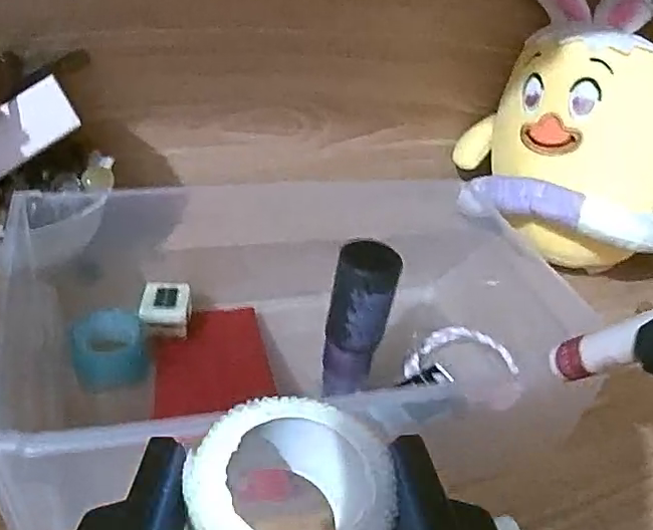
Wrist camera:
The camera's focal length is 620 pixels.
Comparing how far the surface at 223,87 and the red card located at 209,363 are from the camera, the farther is the surface at 223,87.
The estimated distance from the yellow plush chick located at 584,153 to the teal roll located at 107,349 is 12 in.
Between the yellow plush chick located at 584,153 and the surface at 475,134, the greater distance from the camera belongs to the surface at 475,134.
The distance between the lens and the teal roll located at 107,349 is 11 in.
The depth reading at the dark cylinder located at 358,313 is 10 in.
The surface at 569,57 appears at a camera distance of 15 in.
